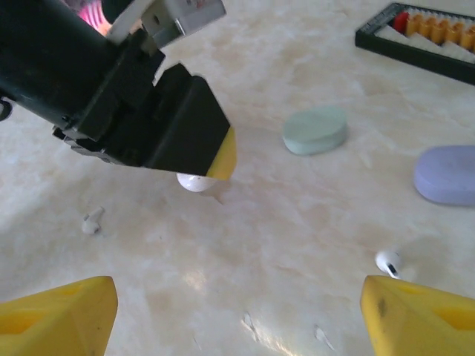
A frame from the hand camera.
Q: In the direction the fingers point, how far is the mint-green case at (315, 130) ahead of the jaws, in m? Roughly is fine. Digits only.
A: 0.19
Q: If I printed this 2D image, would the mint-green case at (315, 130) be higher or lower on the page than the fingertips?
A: higher
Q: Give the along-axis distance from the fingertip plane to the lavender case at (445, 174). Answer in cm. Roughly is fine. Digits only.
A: 11
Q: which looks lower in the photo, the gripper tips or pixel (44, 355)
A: pixel (44, 355)
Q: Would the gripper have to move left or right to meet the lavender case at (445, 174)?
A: right
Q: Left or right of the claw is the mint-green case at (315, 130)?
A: right
